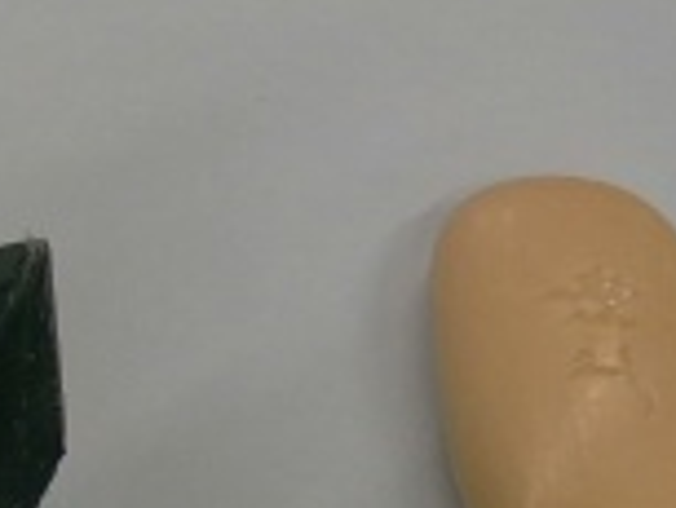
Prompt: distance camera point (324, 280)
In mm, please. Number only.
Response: 209

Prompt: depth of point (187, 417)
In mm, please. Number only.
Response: 188

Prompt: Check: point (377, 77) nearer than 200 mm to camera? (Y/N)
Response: N.

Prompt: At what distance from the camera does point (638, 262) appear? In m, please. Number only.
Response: 0.187

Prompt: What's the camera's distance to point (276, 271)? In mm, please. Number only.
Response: 209

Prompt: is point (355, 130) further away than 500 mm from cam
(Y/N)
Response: N.

